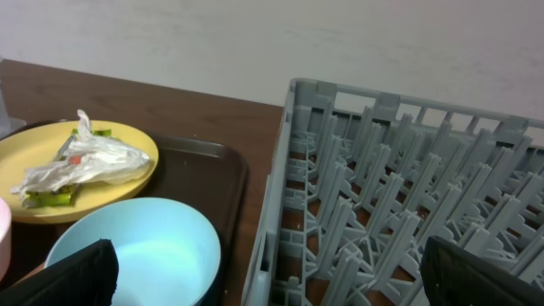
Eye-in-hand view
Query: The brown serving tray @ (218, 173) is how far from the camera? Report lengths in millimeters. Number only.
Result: 395
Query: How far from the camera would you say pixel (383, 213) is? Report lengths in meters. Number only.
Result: 0.306
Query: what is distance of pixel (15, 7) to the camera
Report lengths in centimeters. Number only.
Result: 55.2
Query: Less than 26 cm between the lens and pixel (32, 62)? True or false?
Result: False.
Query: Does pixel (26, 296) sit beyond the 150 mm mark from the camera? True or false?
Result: False.
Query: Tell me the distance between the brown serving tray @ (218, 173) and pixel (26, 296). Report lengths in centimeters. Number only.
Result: 33.5
